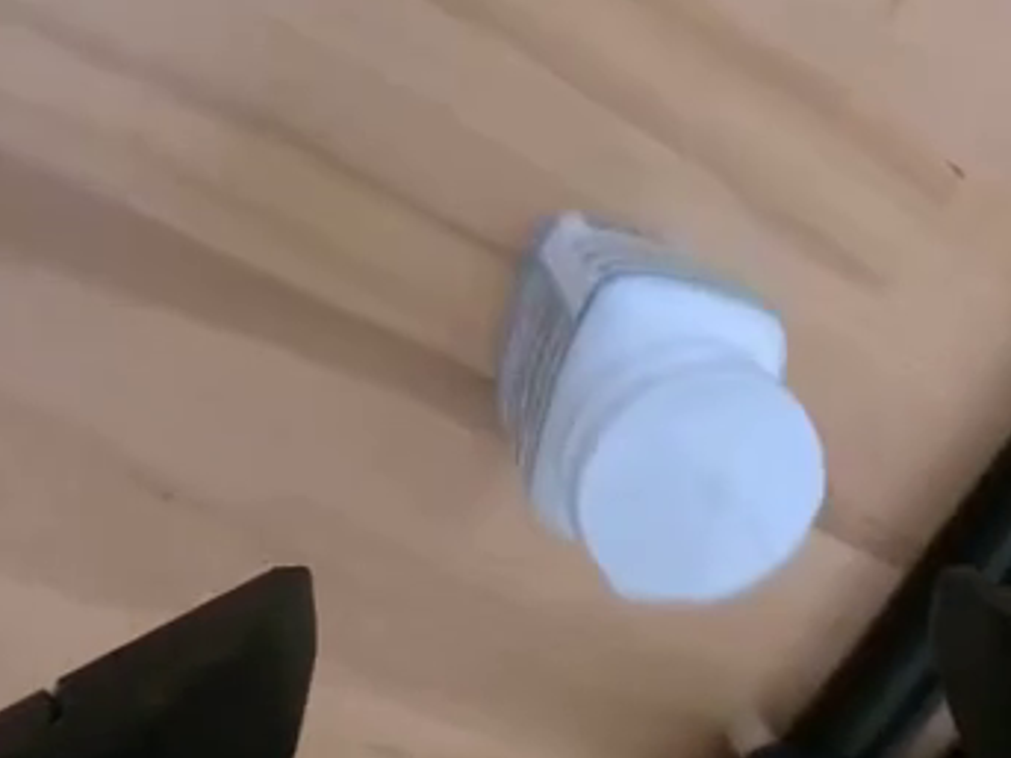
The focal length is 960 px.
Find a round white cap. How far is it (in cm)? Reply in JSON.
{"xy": [700, 491], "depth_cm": 14.8}
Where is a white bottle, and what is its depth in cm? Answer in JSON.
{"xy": [664, 437], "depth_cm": 14.6}
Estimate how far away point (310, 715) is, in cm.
25.2
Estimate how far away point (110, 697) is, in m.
0.073
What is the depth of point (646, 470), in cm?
14.7
